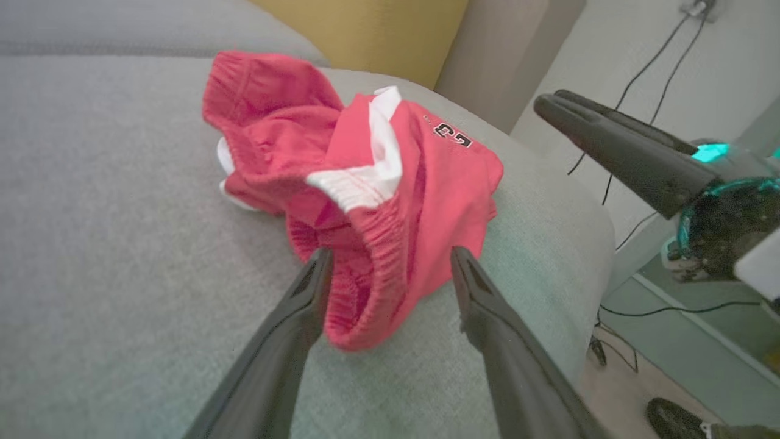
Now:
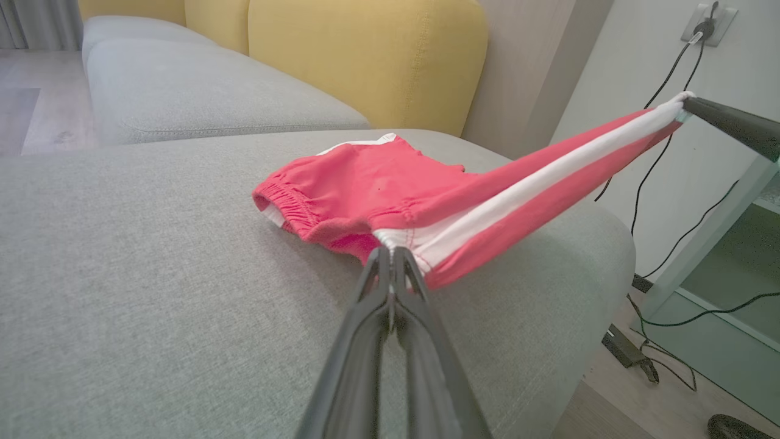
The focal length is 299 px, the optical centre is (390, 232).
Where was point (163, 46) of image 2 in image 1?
out of view
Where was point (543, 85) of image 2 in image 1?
[533, 39]
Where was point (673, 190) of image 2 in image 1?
hidden
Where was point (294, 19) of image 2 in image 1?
out of view
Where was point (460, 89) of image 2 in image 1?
[439, 32]
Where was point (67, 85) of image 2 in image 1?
out of view
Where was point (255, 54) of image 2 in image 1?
out of view
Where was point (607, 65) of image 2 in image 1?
[599, 26]
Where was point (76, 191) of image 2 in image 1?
out of view
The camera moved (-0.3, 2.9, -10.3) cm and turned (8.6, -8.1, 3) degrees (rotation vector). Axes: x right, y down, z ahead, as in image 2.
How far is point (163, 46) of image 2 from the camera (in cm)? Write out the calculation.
Match in image 1: out of view, so can't triangulate
Estimated depth ≈ 98.9 cm
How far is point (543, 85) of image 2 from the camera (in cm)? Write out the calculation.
Match in image 1: (533, 39)
Lens distortion: small
Corrected for the turn = (533, 39) rotated by (-8.6, 8.1, -3) degrees = (564, 78)
Shift in x = 564 - 543 = 21 px
Pixels from centre = 564 - 390 = 174 px
Depth = (focal length × move right - pixels from centre × move ahead) / shift = (299 × (-0.3) - 174 × (-10.3)) / 21 = (-89.7 - (-1792.2)) / 21 = 1702.5 / 21 = 81.1 cm
